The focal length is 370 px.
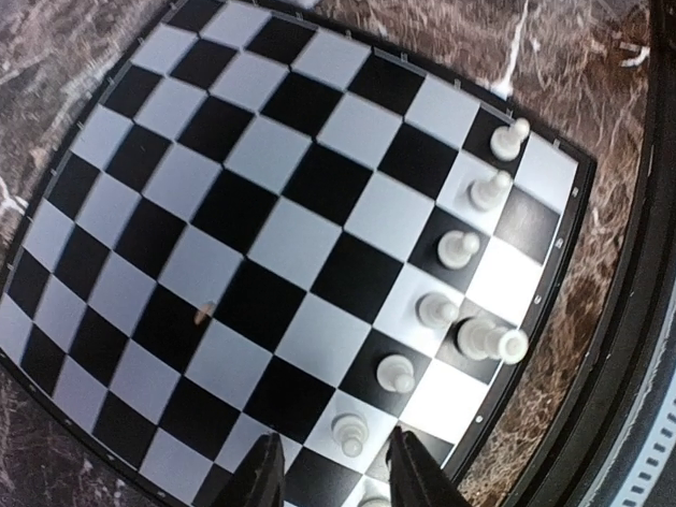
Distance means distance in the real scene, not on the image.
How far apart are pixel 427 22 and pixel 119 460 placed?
1.017 feet

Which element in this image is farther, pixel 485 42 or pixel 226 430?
pixel 485 42

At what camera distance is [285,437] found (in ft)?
0.494

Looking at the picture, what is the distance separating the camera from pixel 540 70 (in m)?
0.195

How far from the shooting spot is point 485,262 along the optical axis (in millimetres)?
162

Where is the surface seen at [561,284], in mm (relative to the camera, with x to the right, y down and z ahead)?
(112, 15, 162)

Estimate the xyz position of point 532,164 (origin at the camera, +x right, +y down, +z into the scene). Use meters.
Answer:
(0.101, -0.046, 0.169)

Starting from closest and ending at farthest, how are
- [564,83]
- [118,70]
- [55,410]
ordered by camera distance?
[55,410] → [118,70] → [564,83]

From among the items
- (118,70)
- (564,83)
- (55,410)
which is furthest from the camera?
(564,83)

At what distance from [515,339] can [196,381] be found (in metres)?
0.136

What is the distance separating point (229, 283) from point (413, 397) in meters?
0.097

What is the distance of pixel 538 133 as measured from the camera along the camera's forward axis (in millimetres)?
172

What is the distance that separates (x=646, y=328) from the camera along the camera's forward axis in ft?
0.571

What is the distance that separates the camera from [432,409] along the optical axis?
0.501 ft

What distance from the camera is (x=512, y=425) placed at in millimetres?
168

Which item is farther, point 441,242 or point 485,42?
point 485,42

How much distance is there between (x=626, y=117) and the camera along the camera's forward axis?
0.193 meters

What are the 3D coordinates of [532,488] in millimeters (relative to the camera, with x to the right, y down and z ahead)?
(113, 134, 162)

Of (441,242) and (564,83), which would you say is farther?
(564,83)

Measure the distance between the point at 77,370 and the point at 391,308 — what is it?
0.163 meters

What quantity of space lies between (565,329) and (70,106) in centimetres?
33.7

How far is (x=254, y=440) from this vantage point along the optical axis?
150 mm

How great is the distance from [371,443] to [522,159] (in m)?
0.156
